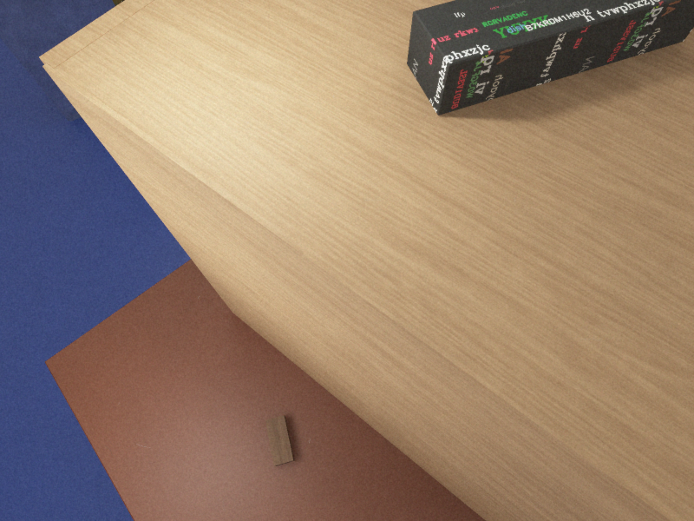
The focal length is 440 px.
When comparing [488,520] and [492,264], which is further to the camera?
[488,520]

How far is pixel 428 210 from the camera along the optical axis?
240 millimetres

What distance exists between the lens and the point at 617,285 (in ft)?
0.718

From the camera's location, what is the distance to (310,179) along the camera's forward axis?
251 mm

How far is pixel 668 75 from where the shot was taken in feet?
0.918

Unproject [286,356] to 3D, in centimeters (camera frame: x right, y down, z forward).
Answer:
(-9.6, 15.2, 70.3)

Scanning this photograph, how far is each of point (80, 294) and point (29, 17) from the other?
1.003 m

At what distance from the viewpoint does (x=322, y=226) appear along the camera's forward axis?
9.35 inches

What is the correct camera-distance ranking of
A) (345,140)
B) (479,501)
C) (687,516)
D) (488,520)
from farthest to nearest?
(488,520) > (479,501) > (345,140) > (687,516)

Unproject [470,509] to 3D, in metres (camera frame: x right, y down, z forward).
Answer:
(0.171, 0.344, 0.612)

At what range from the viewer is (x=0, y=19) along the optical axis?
1.532 m

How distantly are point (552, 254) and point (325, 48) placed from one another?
19.7 cm

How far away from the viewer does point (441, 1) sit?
0.316 meters

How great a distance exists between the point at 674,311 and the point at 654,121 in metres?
0.122

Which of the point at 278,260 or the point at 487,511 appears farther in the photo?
the point at 487,511

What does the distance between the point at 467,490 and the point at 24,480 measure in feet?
4.721

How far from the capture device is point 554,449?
0.202 meters

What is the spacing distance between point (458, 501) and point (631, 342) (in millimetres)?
507

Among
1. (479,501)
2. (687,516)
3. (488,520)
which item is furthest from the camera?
(488,520)

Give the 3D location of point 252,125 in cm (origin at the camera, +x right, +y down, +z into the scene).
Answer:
(-5.8, -8.2, 26.9)

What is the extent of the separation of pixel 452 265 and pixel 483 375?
5.6cm

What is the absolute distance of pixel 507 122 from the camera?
266 millimetres
